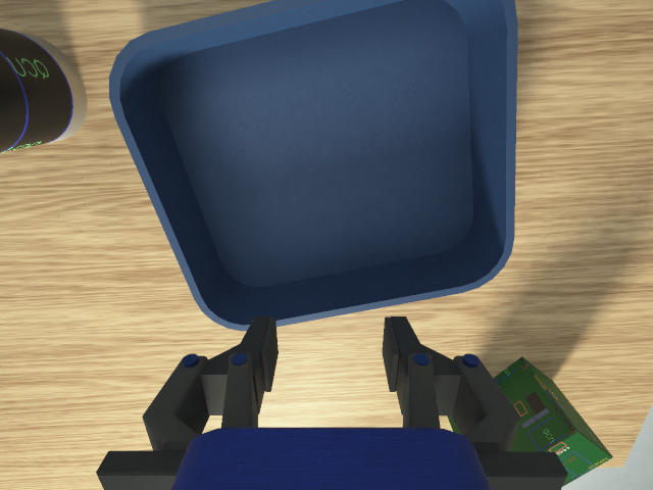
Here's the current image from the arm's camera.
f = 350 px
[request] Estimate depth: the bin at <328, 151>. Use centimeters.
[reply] 24.9 centimeters, roughly.
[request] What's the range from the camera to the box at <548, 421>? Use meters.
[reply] Around 0.282 meters.
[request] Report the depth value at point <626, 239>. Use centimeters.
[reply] Depth: 28.5 centimeters.
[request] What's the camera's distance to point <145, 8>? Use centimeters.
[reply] I'd estimate 21.4 centimeters.
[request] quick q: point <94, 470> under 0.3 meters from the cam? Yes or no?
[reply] No.
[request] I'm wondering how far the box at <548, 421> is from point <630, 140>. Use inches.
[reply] approx 8.8 inches
